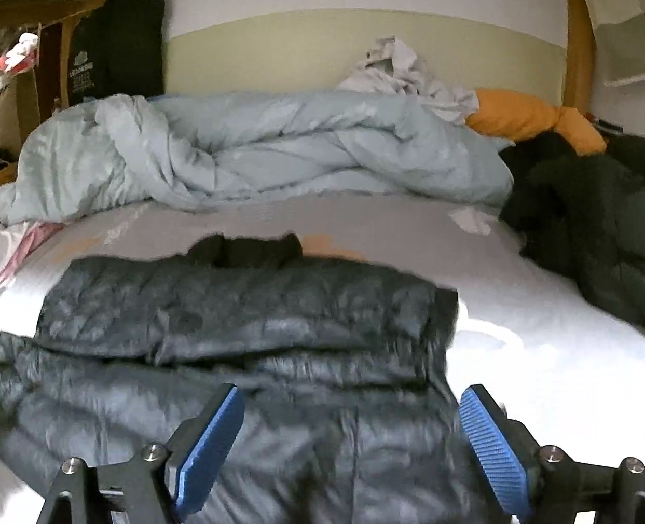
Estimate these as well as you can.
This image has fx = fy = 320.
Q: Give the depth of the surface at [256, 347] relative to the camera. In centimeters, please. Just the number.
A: 26.0
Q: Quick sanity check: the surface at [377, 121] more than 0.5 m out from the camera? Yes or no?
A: yes
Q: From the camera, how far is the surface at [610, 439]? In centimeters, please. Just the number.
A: 16.0
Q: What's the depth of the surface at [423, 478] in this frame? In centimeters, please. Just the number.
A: 17.0
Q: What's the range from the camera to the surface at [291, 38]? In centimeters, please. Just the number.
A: 86.5
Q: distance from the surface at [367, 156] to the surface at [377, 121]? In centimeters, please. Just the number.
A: 8.5
